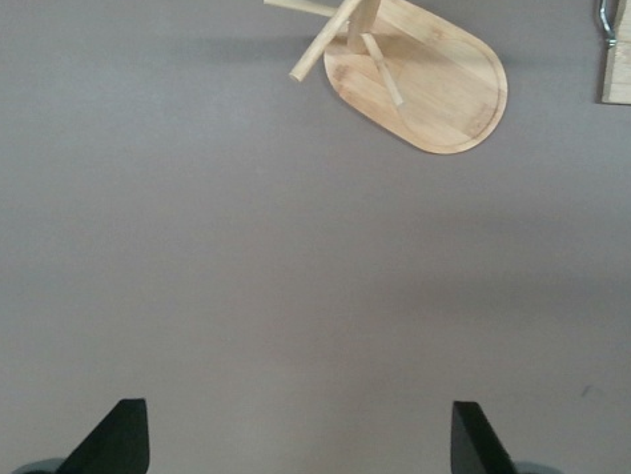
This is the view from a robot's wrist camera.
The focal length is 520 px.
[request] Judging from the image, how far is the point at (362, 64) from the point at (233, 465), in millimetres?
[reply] 537 mm
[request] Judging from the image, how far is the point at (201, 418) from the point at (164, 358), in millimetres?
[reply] 94 mm
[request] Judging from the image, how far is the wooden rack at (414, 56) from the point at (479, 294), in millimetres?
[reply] 296 mm
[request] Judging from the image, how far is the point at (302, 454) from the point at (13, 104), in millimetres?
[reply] 565 mm
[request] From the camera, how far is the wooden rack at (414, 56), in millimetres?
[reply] 581 mm
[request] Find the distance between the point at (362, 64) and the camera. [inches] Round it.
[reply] 23 in
